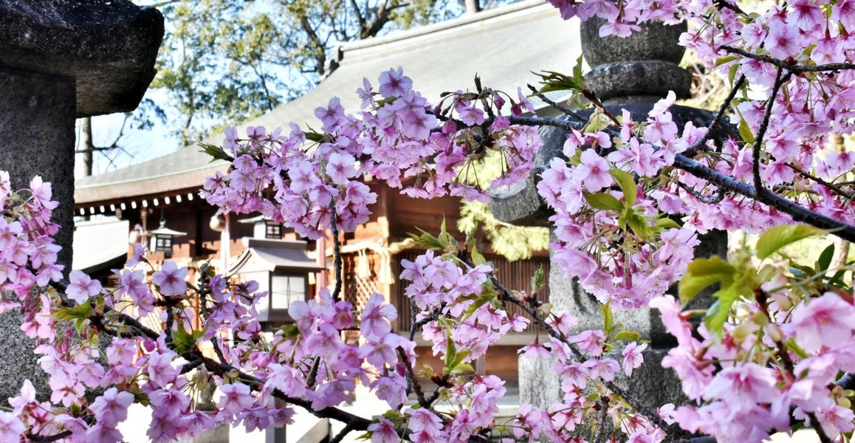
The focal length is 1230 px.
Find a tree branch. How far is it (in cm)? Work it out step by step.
Position in the image: (335, 250)
Edges: (333, 199), (337, 300)
Apparent size = √((337 − 333)² + (300 − 199)²) = 101 px
True size ≈ 8.7 cm
Distance from the camera = focal length × true size ÷ apparent size = 1230 × 8.7 ÷ 101 = 106.0 cm
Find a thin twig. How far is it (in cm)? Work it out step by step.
Position in the image: (763, 131)
Edges: (754, 189), (779, 68)
Apparent size = √((779 − 754)² + (189 − 68)²) = 124 px
True size ≈ 10.3 cm
Distance from the camera = focal length × true size ÷ apparent size = 1230 × 10.3 ÷ 124 = 102.2 cm
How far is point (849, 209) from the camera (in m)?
1.20
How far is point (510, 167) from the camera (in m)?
1.21
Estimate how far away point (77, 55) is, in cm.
130.3
